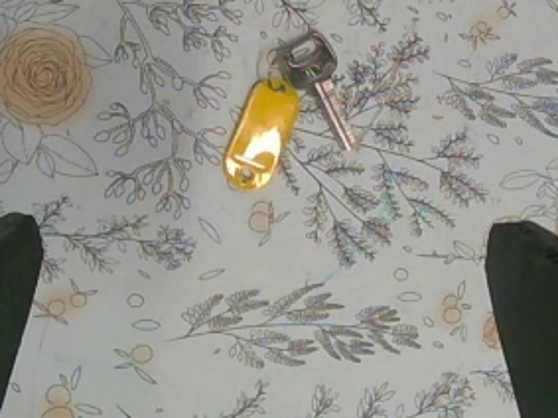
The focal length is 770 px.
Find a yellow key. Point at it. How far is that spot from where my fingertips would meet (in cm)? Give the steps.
Where the fingertips would meet: at (259, 234), depth ≈ 14.9 cm
Yellow key: at (267, 119), depth ≈ 32.2 cm
Forward = object depth - fingertip depth = 32.2 - 14.9 = 17.3 cm
Right of the fingertips ≈ -0.1 cm
Down from the fingertips ≈ -2.7 cm
Distance = √(forward² + right² + down²) = √(17.3² + (-0.1)² + (-2.7)²) = 17.5 cm
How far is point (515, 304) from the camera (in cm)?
13.9
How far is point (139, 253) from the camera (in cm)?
31.5
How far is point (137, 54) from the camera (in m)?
0.311
